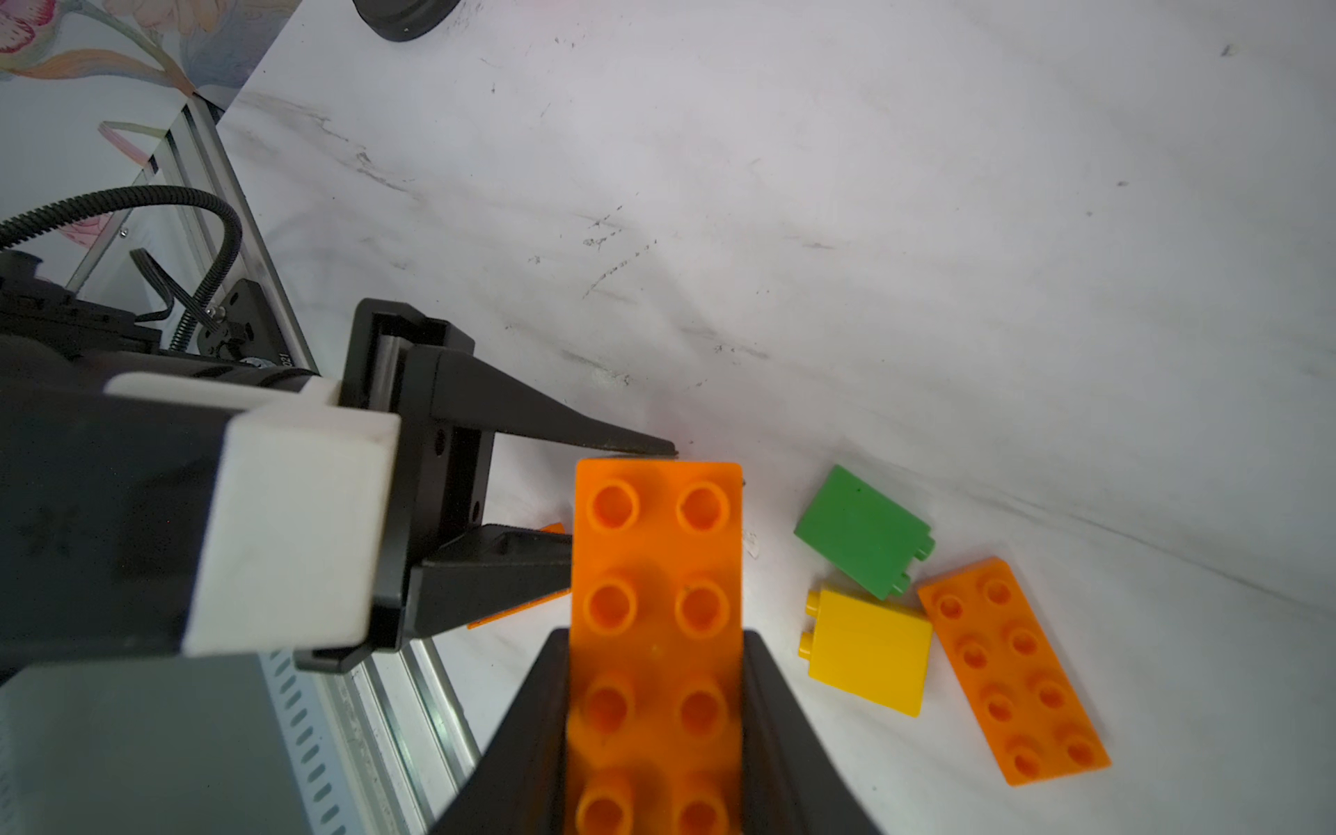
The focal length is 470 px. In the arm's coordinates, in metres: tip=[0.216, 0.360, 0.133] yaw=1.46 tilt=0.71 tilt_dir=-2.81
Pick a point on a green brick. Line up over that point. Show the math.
Green brick: at (856, 526)
Where the gripper would land: (655, 666)
Offset right in the image ≈ 0.044 m
Offset up in the image ≈ 0.020 m
Image right, in the arm's axes = (cos(yaw), sin(yaw)) = (cos(1.46), sin(1.46)) = (0.111, 0.994)
Image up, in the arm's axes = (-sin(yaw), cos(yaw)) = (-0.994, 0.111)
Move = offset right × image right + offset up × image up = 0.044 × (0.111, 0.994) + 0.020 × (-0.994, 0.111) = (-0.015, 0.046) m
Goal = tip + move = (0.216, 0.360) + (-0.015, 0.046) = (0.201, 0.406) m
Length of the move = √((-0.015)² + 0.046²) = 0.048 m
Lined up to begin with (within 0.02 m)? 0.048 ≥ 0.02, so no
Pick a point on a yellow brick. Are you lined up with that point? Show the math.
Yellow brick: at (865, 648)
Where the gripper would land: (655, 666)
Offset right in the image ≈ 0.045 m
Offset up in the image ≈ -0.021 m (as if seen from straight overhead; perspective puts the point's pixel above the landing spot)
Image right, in the arm's axes = (cos(yaw), sin(yaw)) = (cos(1.46), sin(1.46)) = (0.111, 0.994)
Image up, in the arm's axes = (-sin(yaw), cos(yaw)) = (-0.994, 0.111)
Move = offset right × image right + offset up × image up = 0.045 × (0.111, 0.994) + (-0.021) × (-0.994, 0.111) = (0.026, 0.042) m
Goal = tip + move = (0.216, 0.360) + (0.026, 0.042) = (0.242, 0.402) m
Length of the move = √(0.026² + 0.042²) = 0.049 m
Lined up (within 0.02 m)? 0.049 ≥ 0.02, so no
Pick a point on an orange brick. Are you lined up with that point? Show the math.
Orange brick: at (656, 569)
Where the gripper would land: (655, 666)
Offset right in the image ≈ 0.006 m
Offset up in the image ≈ 0.020 m
Image right, in the arm's axes = (cos(yaw), sin(yaw)) = (cos(1.46), sin(1.46)) = (0.111, 0.994)
Image up, in the arm's axes = (-sin(yaw), cos(yaw)) = (-0.994, 0.111)
Move = offset right × image right + offset up × image up = 0.006 × (0.111, 0.994) + 0.020 × (-0.994, 0.111) = (-0.019, 0.008) m
Goal = tip + move = (0.216, 0.360) + (-0.019, 0.008) = (0.197, 0.368) m
Length of the move = √((-0.019)² + 0.008²) = 0.021 m
Lined up (within 0.02 m)? 0.021 ≥ 0.02, so no
